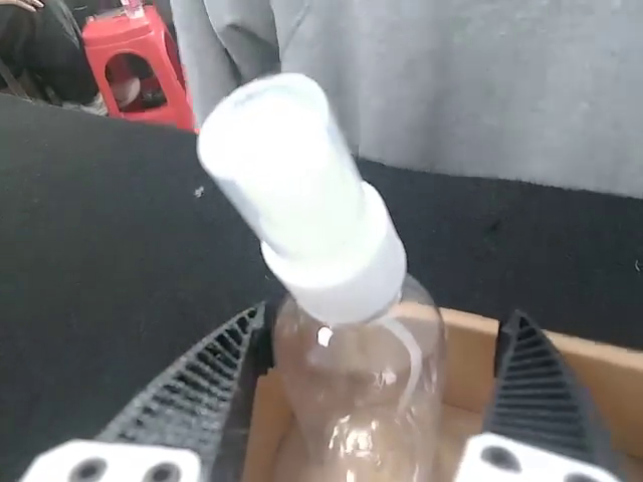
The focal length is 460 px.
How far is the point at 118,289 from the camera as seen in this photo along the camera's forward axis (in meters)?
0.250

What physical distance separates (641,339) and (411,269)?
97 millimetres

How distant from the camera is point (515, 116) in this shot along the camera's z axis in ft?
0.770

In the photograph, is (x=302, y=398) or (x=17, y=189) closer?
(x=302, y=398)

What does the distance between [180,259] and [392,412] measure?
177mm

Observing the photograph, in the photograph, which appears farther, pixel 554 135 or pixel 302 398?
pixel 554 135

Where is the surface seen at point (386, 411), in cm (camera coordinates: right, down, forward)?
(1.7, 4.2, 11.0)

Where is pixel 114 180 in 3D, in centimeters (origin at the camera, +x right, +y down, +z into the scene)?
(-14.1, -3.8, 31.9)

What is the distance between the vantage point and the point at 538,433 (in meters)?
0.082

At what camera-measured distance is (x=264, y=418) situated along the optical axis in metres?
0.161

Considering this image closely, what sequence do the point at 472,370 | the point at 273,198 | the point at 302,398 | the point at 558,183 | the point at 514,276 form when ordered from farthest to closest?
the point at 558,183 > the point at 514,276 > the point at 472,370 > the point at 302,398 > the point at 273,198

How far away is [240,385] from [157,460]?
1.01 inches

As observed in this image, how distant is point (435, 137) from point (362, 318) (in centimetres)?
18.3

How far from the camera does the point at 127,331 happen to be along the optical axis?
0.229 m

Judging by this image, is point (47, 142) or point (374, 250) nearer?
point (374, 250)

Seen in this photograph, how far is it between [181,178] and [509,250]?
0.686ft

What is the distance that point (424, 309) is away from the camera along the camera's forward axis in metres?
0.113

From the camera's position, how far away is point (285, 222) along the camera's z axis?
2.96 inches

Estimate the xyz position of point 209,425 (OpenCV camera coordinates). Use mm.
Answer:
(-20, 35, 84)

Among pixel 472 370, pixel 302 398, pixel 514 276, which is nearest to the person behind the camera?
pixel 302 398

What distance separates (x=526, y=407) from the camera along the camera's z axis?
8.8 centimetres

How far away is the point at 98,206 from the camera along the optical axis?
0.302m

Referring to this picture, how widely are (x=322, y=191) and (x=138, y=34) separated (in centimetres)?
110.1
